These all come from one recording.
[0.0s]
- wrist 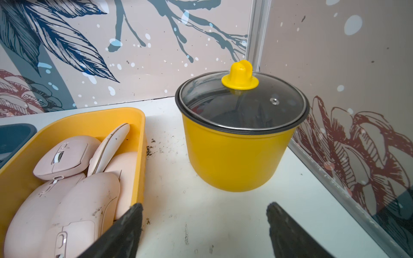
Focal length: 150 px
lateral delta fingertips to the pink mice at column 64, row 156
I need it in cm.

20.2cm to the left, approximately.

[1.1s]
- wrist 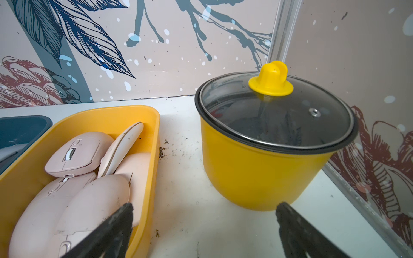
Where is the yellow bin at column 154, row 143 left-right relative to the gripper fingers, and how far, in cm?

7.0cm to the left, approximately.

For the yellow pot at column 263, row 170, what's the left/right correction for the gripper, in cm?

Best guess: 5.3cm to the right.

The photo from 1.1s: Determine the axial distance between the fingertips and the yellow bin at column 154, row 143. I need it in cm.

Roughly 10.3cm ahead of the tips.

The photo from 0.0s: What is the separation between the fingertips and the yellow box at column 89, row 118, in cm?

Looks like 29.5cm.

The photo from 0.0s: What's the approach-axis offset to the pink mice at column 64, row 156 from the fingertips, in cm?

10.2cm ahead.

